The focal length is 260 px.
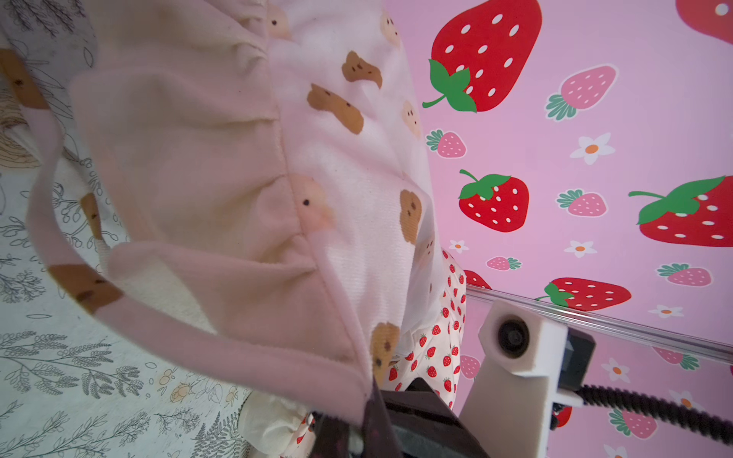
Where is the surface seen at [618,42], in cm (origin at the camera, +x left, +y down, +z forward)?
(-38.5, -26.9, 37.8)

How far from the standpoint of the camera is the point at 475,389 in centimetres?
13.6

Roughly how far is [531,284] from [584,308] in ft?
0.53

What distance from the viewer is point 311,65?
149 mm

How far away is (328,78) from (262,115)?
66 millimetres

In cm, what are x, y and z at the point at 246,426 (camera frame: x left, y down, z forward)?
(14.8, 23.6, 33.9)

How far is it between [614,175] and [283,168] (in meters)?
0.67

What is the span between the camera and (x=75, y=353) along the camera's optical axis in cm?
18.7

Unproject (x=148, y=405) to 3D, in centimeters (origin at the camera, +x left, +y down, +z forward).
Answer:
(19.4, 14.6, 23.5)

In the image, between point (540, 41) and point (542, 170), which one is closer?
point (540, 41)

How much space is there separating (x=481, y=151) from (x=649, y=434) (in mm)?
764

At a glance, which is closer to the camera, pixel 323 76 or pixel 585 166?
pixel 323 76

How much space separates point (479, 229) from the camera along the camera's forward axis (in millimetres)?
749

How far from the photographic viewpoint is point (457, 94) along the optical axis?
52.2 centimetres

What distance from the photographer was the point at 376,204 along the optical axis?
128 millimetres

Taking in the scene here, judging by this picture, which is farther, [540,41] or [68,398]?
[540,41]

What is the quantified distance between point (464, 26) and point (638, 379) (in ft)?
3.07

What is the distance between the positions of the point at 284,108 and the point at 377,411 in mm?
117

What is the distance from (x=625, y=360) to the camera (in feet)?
2.35

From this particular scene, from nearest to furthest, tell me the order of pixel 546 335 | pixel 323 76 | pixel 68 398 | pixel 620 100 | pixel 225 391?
pixel 546 335
pixel 323 76
pixel 68 398
pixel 225 391
pixel 620 100

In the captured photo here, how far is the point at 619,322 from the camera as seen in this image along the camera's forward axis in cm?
75.0

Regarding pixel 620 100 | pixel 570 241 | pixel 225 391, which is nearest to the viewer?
pixel 225 391

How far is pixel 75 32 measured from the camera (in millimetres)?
161
